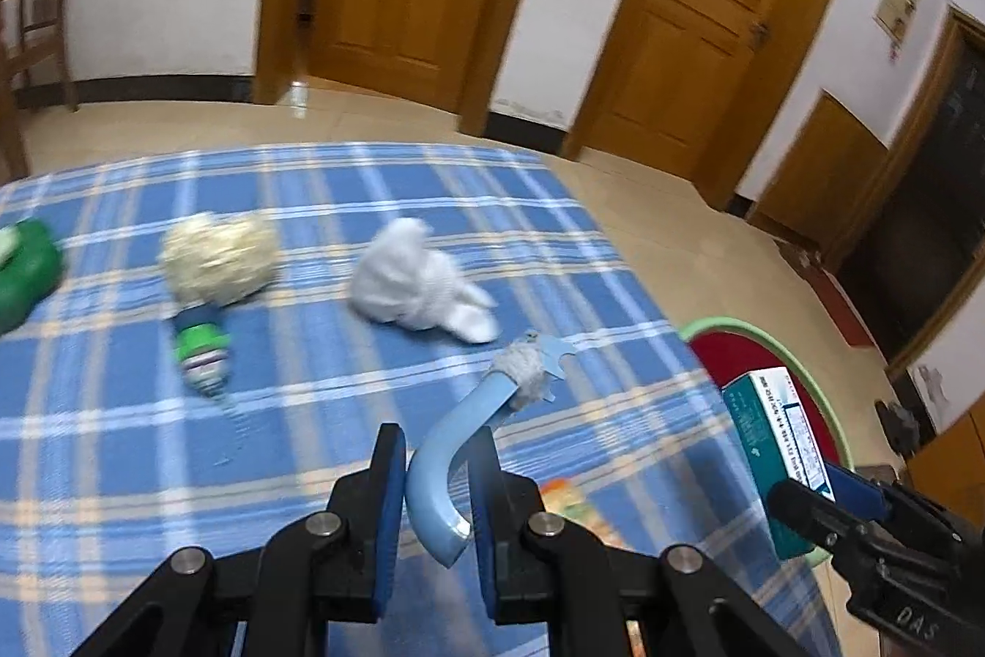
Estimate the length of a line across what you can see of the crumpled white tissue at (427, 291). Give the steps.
Physical span ≈ 4.9 cm
Edge pixels: (392, 324), (458, 265)
Span in the image = √((458 - 392)² + (324 - 265)²) = 89 px
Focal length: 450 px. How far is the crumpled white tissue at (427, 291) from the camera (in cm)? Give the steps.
Distance from the camera = focal length × physical span / span in the image = 450 × 4.9 / 89 = 24.8 cm
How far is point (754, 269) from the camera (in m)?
1.666
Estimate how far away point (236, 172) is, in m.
0.330
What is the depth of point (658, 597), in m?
0.059
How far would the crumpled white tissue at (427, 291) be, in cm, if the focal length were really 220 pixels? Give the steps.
Distance from the camera = focal length × physical span / span in the image = 220 × 4.9 / 89 = 12.1 cm
